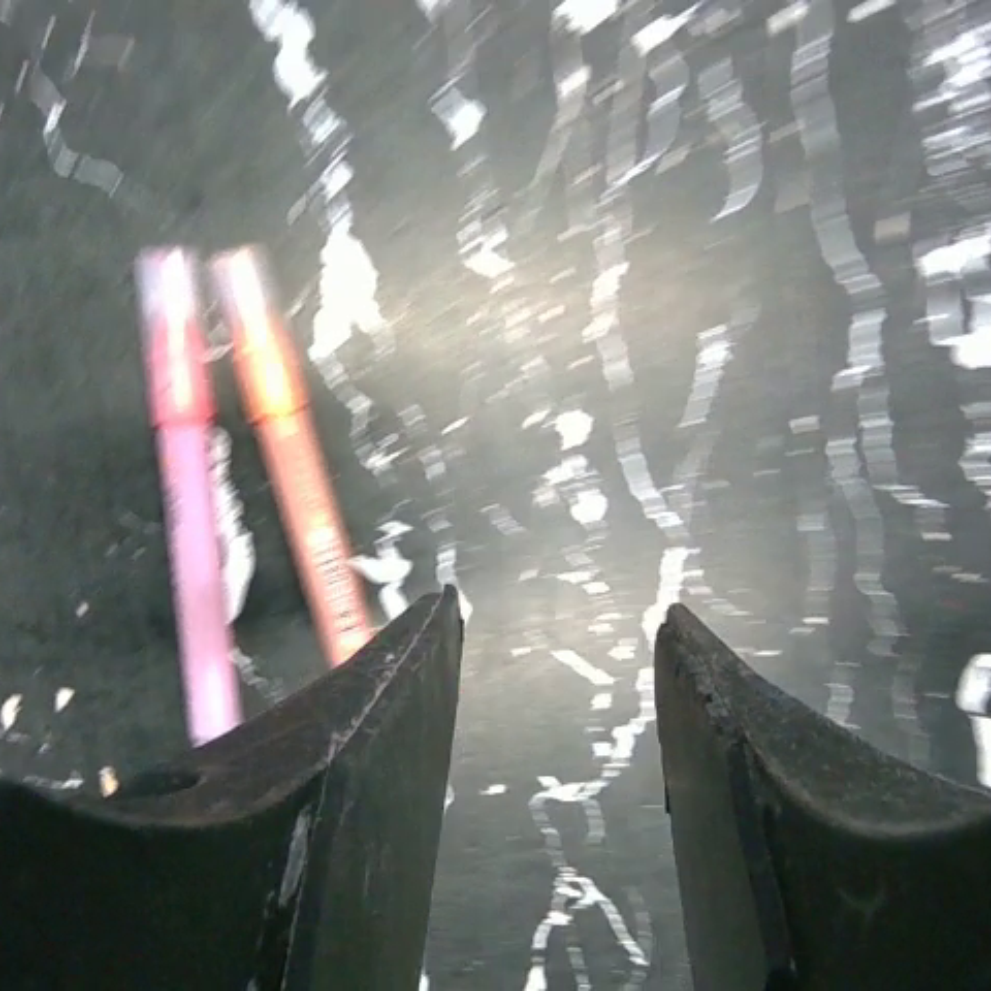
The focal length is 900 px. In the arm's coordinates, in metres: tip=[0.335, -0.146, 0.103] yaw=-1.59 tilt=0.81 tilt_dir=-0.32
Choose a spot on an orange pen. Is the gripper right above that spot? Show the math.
Orange pen: pixel (273, 382)
Going straight down, the gripper lands at: (458, 541)
Offset right in the image ≈ -0.045 m
Offset up in the image ≈ 0.040 m
Image right, in the arm's axes = (cos(yaw), sin(yaw)) = (cos(-1.59), sin(-1.59)) = (-0.019, -1.000)
Image up, in the arm's axes = (-sin(yaw), cos(yaw)) = (1.000, -0.019)
Move = offset right · image right + offset up · image up = -0.045 · (-0.019, -1.000) + 0.040 · (1.000, -0.019) = (0.041, 0.044) m
Goal = tip + move = (0.335, -0.146) + (0.041, 0.044) = (0.376, -0.102) m
Distance to move = √(0.041² + 0.044²) = 0.060 m
Lined up (within 0.02 m)? 0.060 ≥ 0.02, so no
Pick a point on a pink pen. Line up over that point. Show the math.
Pink pen: pixel (182, 401)
Going straight down, the gripper lands at: (458, 541)
Offset right in the image ≈ -0.065 m
Offset up in the image ≈ 0.036 m
Image right, in the arm's axes = (cos(yaw), sin(yaw)) = (cos(-1.59), sin(-1.59)) = (-0.019, -1.000)
Image up, in the arm's axes = (-sin(yaw), cos(yaw)) = (1.000, -0.019)
Move = offset right · image right + offset up · image up = -0.065 · (-0.019, -1.000) + 0.036 · (1.000, -0.019) = (0.037, 0.064) m
Goal = tip + move = (0.335, -0.146) + (0.037, 0.064) = (0.372, -0.082) m
Distance to move = √(0.037² + 0.064²) = 0.074 m
Lined up before the move (within 0.02 m)? 0.074 ≥ 0.02, so no
